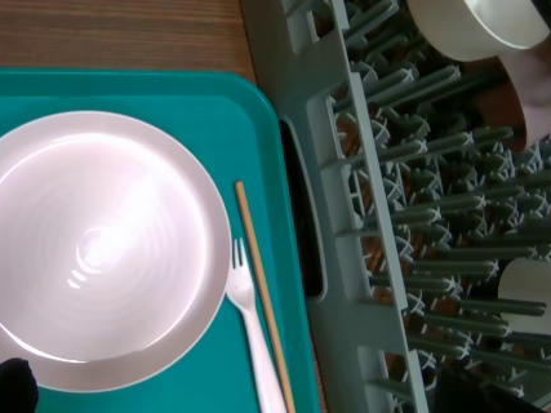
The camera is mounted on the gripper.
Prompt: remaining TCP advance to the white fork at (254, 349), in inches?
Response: 7.4 inches along the approach axis.

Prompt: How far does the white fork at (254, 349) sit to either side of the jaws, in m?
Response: It comes to 0.015 meters right.

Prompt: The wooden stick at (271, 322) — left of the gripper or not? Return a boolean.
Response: false

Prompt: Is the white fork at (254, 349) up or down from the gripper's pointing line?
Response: The gripper should go down.

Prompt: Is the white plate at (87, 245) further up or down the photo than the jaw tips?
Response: The white plate at (87, 245) is further up in the photo.

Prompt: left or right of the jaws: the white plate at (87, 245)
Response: It's left for the white plate at (87, 245).

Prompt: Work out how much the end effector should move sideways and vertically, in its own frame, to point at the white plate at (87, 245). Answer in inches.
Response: Go 4.1 inches left and 2.5 inches down.

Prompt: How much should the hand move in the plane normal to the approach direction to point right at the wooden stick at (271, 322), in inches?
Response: Shift 1.1 inches right and 5.7 inches down.

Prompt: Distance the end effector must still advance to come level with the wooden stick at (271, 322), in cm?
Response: Estimated 20.5 centimeters.

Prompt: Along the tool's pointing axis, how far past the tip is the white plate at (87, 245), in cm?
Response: Approximately 18.6 centimeters.

